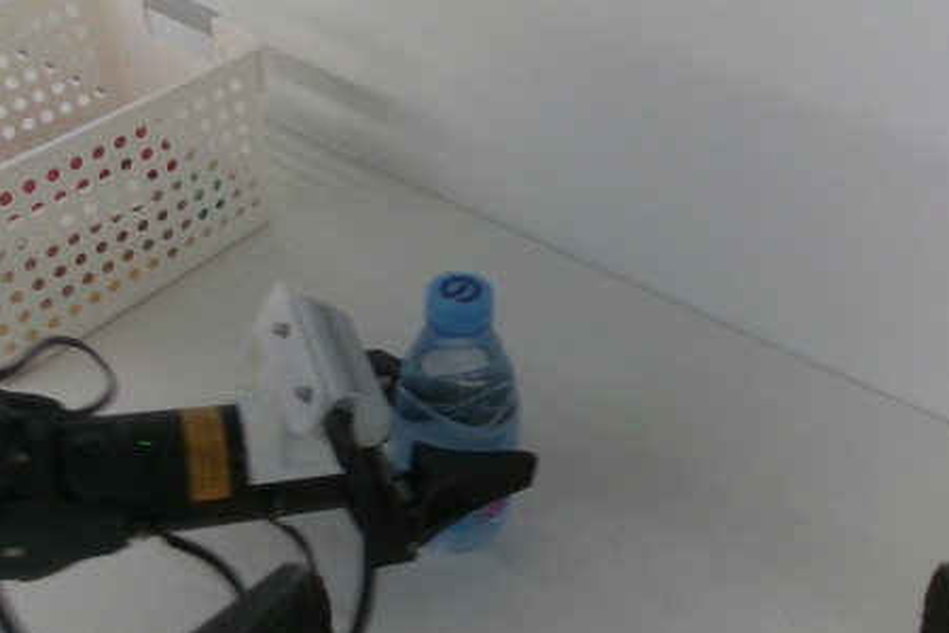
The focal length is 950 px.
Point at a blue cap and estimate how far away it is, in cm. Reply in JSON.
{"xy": [458, 310], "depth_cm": 43.4}
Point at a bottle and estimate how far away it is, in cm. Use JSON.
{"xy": [458, 388], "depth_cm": 45.9}
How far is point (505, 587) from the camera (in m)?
0.524
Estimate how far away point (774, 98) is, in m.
0.566
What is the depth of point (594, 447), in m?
0.602
